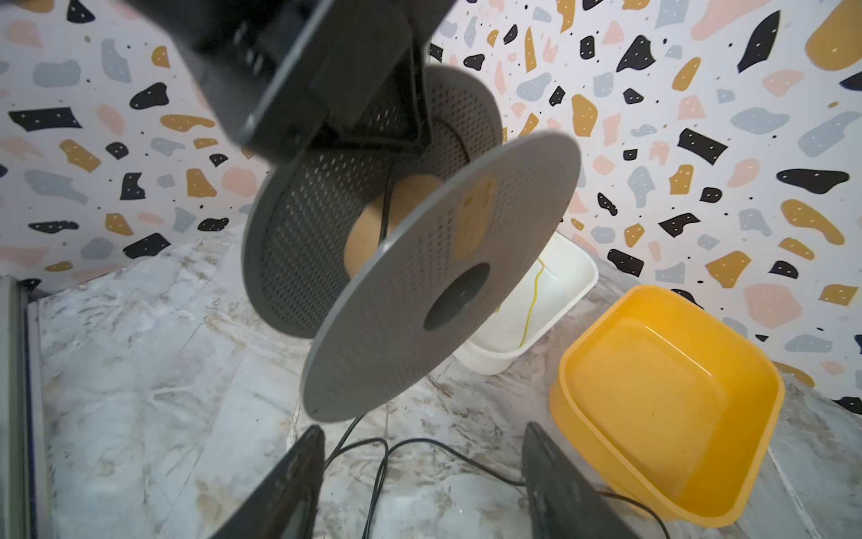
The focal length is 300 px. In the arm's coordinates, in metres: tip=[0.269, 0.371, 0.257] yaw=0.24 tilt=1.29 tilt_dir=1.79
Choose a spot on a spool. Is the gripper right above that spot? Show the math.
Spool: at (420, 298)
Spot straight below the gripper: below the picture
Error right in the picture ≈ 0.000 m
Error up in the picture ≈ 0.057 m
Picture right, in the arm's axes = (cos(yaw), sin(yaw)) = (cos(0.24), sin(0.24)) = (0.971, 0.238)
Picture up, in the arm's axes = (-sin(yaw), cos(yaw)) = (-0.238, 0.971)
Move = error right * picture right + error up * picture up = 0.000 * (0.971, 0.238) + 0.057 * (-0.238, 0.971) = (-0.014, 0.055) m
New position = tip + move = (0.269, 0.371) + (-0.014, 0.055) = (0.255, 0.426) m
Length of the move = sqrt((-0.014)^2 + 0.055^2) = 0.057 m
Lined up (within 0.02 m)? 0.057 >= 0.02, so no
